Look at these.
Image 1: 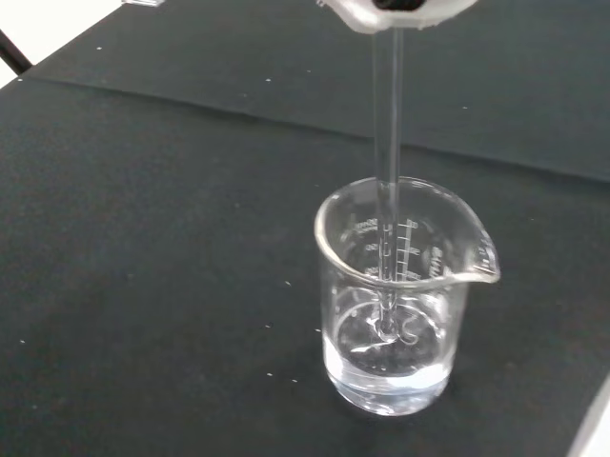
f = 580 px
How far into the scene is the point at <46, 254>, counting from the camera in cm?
37.1 cm

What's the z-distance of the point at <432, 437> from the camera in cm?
27.4 cm

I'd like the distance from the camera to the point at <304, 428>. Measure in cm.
27.9 cm

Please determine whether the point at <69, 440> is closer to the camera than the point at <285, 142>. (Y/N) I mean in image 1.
Y

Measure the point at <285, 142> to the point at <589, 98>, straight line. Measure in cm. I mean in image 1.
25.1 cm

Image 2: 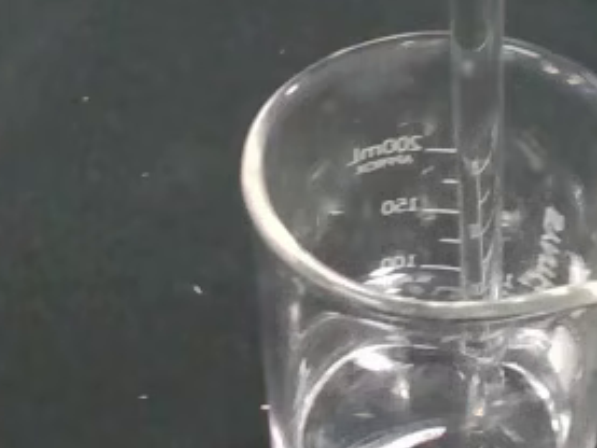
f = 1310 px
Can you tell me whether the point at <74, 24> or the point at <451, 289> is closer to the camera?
the point at <451, 289>

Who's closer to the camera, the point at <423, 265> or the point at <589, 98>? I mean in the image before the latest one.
the point at <423, 265>

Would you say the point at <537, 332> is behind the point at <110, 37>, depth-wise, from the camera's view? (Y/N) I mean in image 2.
N

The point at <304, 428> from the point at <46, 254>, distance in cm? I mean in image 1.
20.3 cm

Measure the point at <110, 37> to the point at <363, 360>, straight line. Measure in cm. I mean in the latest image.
18.9 cm

